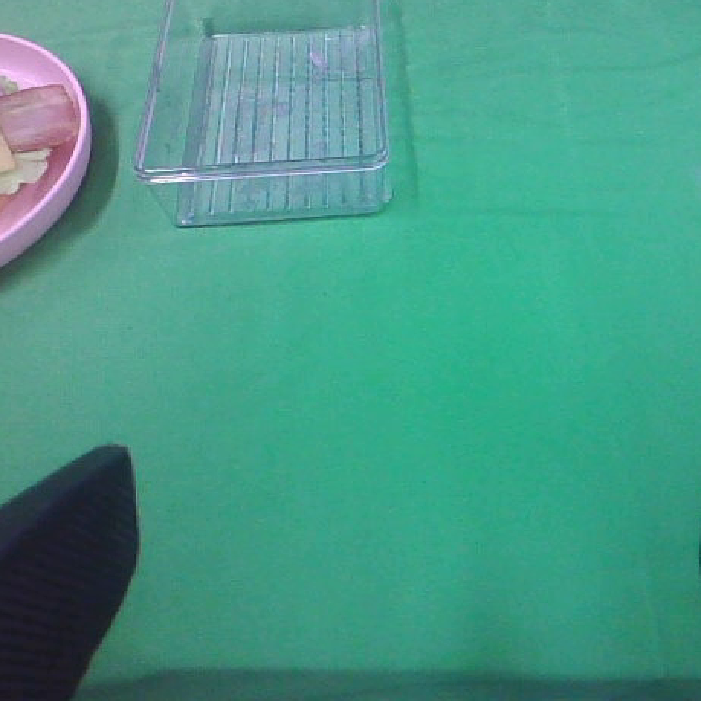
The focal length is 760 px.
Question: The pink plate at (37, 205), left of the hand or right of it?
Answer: That's left.

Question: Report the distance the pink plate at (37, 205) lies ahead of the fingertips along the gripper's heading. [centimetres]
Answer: That'd be 29.4 centimetres.

